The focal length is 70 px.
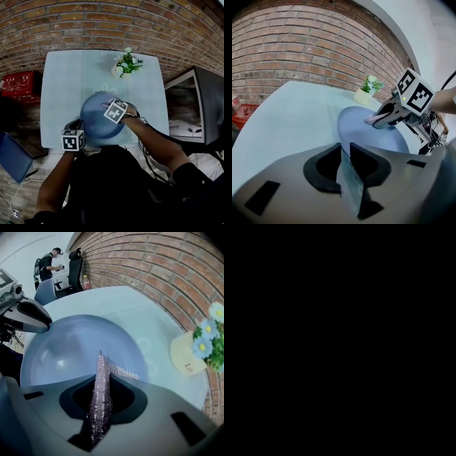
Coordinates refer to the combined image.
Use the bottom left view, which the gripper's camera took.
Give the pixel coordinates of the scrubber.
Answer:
(102, 379)

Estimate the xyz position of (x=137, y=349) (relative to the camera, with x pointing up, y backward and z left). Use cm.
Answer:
(-1.1, -11.6, -4.6)

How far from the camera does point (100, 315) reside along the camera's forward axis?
0.190 m

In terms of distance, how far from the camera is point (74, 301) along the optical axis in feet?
0.713

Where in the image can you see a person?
(49,260)

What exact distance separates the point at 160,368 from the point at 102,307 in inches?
9.78

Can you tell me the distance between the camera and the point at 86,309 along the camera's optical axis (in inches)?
7.79

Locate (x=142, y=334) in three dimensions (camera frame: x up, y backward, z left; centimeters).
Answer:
(2.5, -17.6, -8.4)

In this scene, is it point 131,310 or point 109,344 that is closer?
point 109,344

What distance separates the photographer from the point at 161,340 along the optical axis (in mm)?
176

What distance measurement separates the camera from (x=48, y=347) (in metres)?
0.115

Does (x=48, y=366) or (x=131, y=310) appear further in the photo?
(x=131, y=310)

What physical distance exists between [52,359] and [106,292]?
352 millimetres

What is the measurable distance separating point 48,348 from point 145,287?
1.645 ft

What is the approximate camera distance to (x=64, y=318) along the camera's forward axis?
0.125 m

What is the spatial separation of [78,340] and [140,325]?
176 millimetres

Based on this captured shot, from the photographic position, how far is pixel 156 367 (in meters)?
0.139

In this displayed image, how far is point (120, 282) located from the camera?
0.400 m
